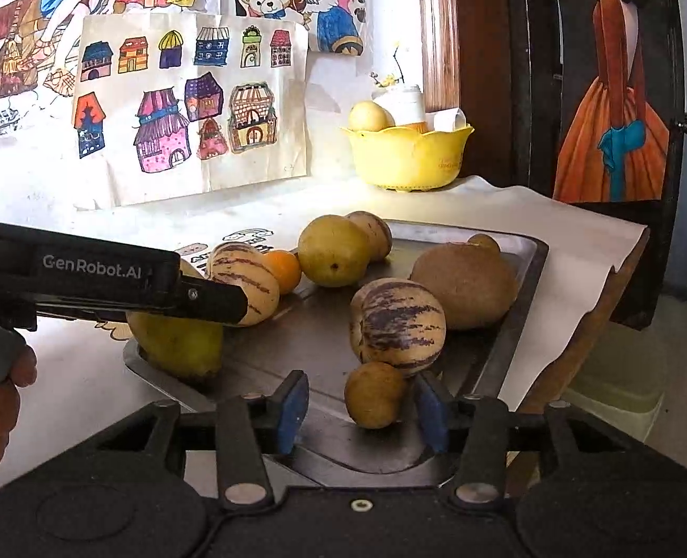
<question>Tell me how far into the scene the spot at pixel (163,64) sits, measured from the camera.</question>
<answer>about 16.6in</answer>
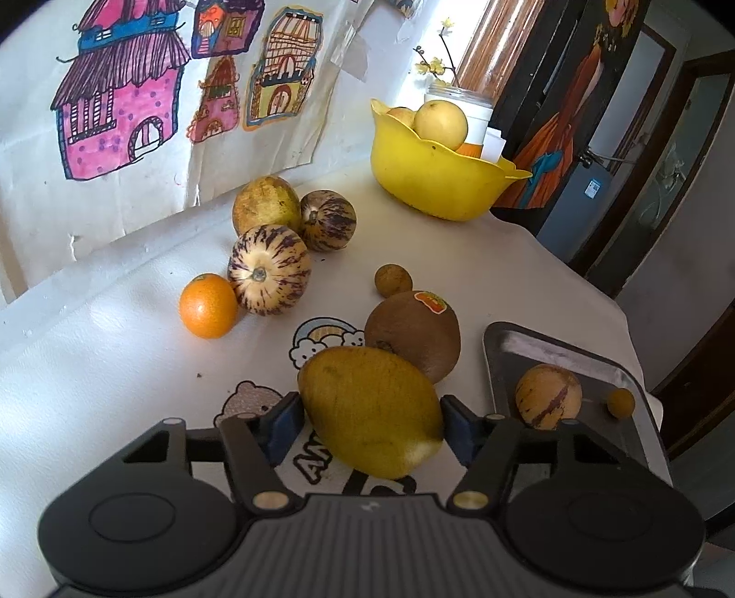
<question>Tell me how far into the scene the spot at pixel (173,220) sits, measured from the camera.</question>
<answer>about 7.7in</answer>
